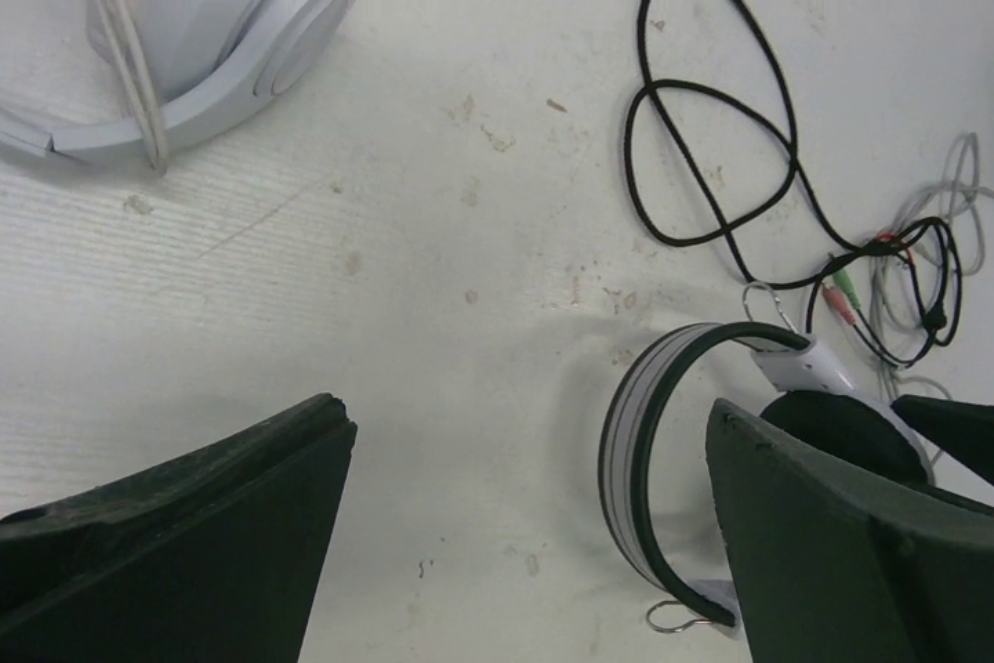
Would it be wrong to say the ear cup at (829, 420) is in the right half of the picture?
=> No.
In the camera image, which side of the ear cup, right or left, is the one farther from the gripper?
=> Right.
